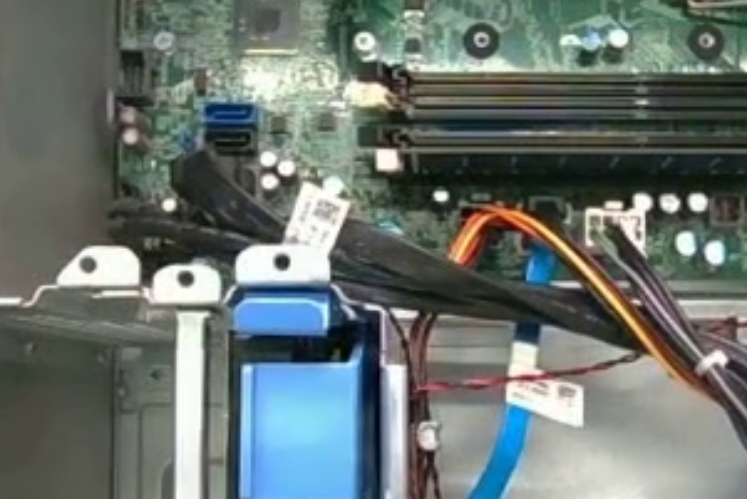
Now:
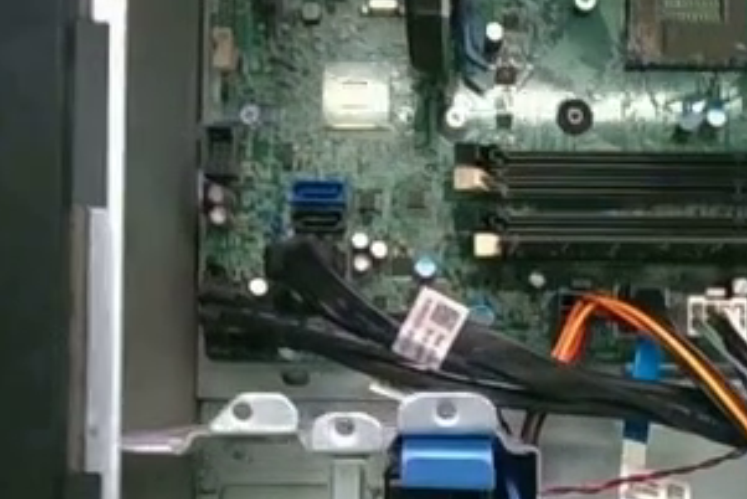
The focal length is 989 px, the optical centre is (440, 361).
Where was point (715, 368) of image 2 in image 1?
[602, 269]
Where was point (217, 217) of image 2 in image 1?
[129, 137]
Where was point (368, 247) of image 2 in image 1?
[275, 165]
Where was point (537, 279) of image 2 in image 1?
[441, 195]
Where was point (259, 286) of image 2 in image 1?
[170, 205]
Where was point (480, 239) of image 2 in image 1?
[381, 154]
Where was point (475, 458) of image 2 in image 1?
[308, 306]
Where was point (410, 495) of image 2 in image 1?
[251, 345]
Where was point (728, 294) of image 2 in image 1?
[626, 207]
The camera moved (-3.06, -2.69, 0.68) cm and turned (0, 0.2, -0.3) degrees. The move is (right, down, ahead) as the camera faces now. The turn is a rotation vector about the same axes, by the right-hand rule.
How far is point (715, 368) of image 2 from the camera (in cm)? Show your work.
Same point in image 1: (602, 269)
Lens distortion: small
Without the rotation = (602, 269) rotated by (0, -0.2, 0.3) degrees = (599, 270)
Shift in x = 599 - 715 = -116 px
Pixels from centre = 599 - 440 = 159 px
Depth = (focal length * move right - pixels from centre * move ahead) / shift = (989 * (-3.06) - 159 * 0.68) / (-116) = (-3026.34 - 108.12) / (-116) = -3134.46 / (-116) = 27.0 cm
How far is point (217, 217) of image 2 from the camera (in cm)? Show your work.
Same point in image 1: (129, 137)
Lens distortion: small
Without the rotation = (129, 137) rotated by (0, -0.2, 0.3) degrees = (126, 135)
Shift in x = 126 - 217 = -91 px
Pixels from centre = 126 - 440 = -314 px
Depth = (focal length * move right - pixels from centre * move ahead) / shift = (989 * (-3.06) - (-314) * 0.68) / (-91) = (-3026.34 - (-213.52)) / (-91) = -2812.82 / (-91) = 30.9 cm
